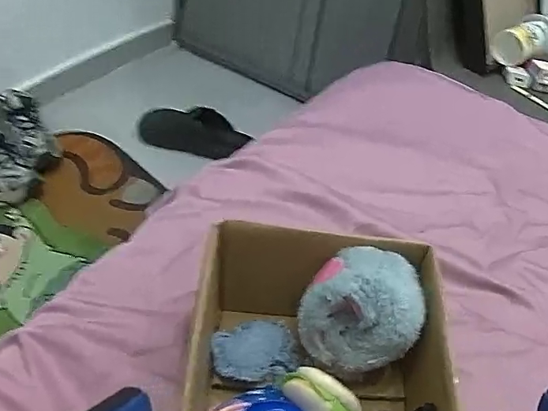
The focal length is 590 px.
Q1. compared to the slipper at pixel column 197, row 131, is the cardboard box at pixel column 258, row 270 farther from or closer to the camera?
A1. closer

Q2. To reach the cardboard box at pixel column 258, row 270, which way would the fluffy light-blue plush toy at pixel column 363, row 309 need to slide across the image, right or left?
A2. left

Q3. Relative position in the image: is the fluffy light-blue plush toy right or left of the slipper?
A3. right

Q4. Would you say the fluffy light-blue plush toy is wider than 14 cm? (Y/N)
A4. N

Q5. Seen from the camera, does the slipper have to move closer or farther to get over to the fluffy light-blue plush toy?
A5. closer

